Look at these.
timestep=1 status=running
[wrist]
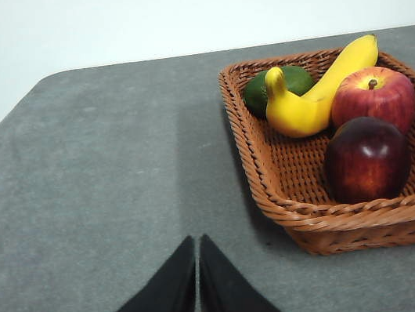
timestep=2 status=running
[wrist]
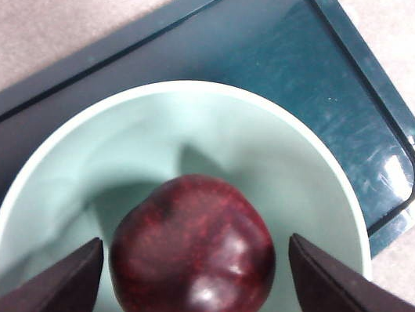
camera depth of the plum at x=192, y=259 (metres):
0.107
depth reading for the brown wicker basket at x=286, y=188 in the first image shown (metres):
0.312
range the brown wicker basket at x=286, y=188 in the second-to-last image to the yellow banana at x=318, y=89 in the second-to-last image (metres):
0.122
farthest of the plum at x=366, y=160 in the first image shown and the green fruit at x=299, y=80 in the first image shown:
green fruit
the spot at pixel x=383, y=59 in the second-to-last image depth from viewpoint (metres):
0.406
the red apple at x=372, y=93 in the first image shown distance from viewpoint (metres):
0.310
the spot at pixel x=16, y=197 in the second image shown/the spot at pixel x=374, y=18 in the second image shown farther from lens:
spot at pixel x=374, y=18 in the second image shown
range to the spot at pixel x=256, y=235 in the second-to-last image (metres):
0.282
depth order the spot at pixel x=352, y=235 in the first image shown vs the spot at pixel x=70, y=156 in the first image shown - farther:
spot at pixel x=70, y=156 in the first image shown
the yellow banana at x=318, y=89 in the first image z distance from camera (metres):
0.371
